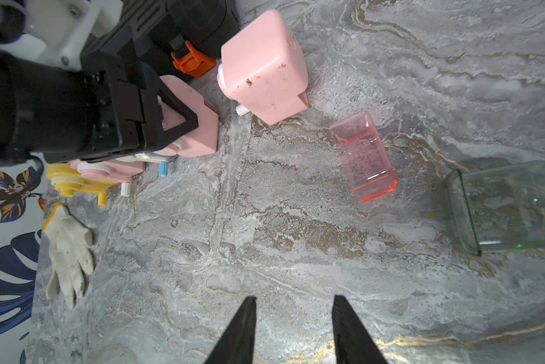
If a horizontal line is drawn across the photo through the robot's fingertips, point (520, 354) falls below it.
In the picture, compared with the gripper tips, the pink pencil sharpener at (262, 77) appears higher.
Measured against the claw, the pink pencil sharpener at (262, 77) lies left.
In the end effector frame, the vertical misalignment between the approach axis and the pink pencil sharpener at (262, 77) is 0.08 m up.
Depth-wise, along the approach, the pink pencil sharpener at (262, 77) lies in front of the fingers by 0.14 m.
